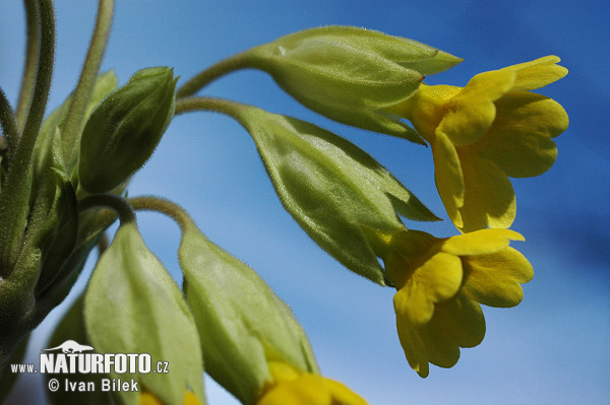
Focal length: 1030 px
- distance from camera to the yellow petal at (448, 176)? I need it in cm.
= 6.1
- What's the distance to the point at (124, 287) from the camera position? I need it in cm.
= 5.7
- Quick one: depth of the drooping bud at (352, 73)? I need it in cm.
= 6.6
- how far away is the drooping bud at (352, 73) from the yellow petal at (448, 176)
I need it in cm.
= 1.0
